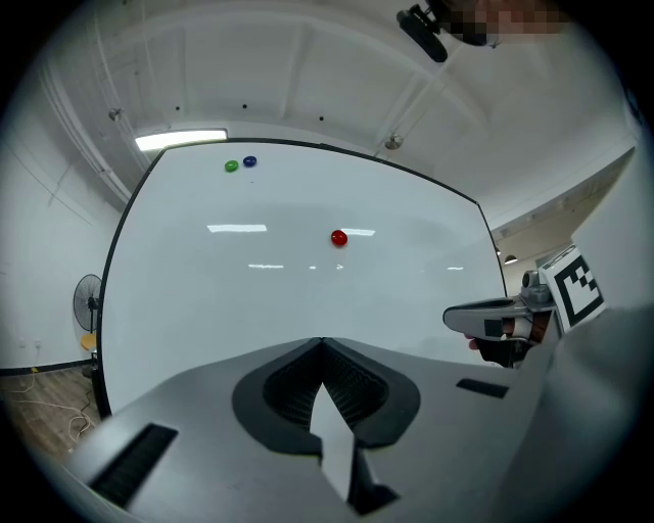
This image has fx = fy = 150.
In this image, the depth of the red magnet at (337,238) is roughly two hundred sixty-five millimetres.
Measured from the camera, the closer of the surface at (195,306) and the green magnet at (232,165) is the surface at (195,306).
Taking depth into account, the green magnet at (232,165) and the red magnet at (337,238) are two hundred seventy-two millimetres apart.
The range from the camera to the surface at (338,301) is two hundred thirty-seven millimetres.
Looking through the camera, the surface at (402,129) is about one thousand six hundred thirty-nine millimetres away.
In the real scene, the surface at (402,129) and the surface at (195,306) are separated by two thousand seven hundred seventeen millimetres, point to point.
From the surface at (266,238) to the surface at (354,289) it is one hundred sixty-seven millimetres.
